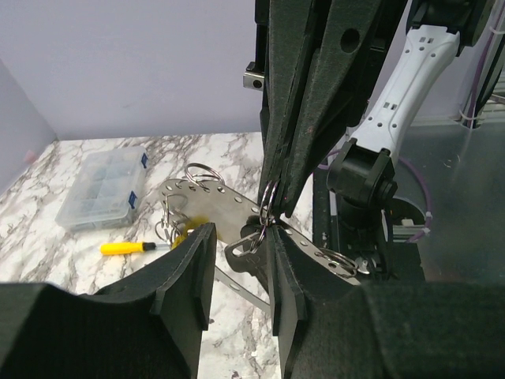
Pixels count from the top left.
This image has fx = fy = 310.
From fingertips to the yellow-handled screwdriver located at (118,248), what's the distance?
about 0.45 m

